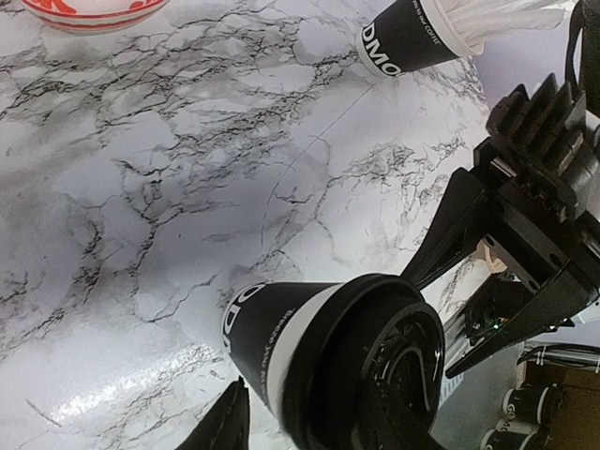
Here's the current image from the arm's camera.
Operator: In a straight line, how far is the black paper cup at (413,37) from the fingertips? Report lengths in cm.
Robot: 27.4 cm
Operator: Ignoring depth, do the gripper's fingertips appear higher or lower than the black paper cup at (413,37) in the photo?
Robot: lower
